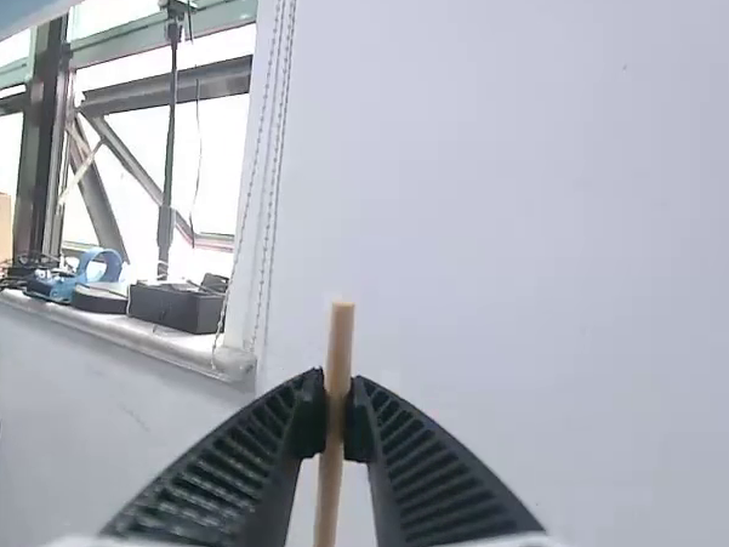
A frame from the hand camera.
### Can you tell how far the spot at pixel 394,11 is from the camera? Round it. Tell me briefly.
The distance from the camera to the spot at pixel 394,11 is 51 centimeters.

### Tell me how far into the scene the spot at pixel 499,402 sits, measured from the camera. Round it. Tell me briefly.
Looking through the camera, the spot at pixel 499,402 is about 45 centimeters away.

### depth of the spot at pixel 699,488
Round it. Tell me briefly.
The spot at pixel 699,488 appears at a camera distance of 37 centimeters.

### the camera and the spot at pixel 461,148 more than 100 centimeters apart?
nope

